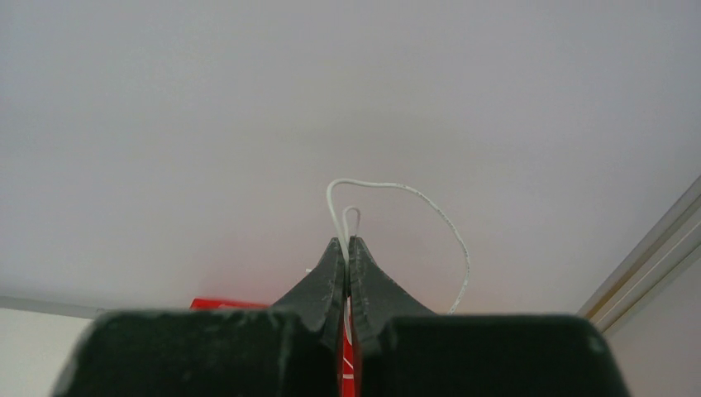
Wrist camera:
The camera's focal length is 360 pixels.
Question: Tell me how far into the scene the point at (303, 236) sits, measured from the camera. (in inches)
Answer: 17.1 in

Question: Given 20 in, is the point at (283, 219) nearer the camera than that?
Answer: Yes

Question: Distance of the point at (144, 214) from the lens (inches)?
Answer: 17.6 in

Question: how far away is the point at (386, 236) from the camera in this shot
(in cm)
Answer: 41.0 cm

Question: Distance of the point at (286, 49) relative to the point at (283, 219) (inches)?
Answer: 7.9 in

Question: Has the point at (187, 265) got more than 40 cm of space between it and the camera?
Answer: Yes

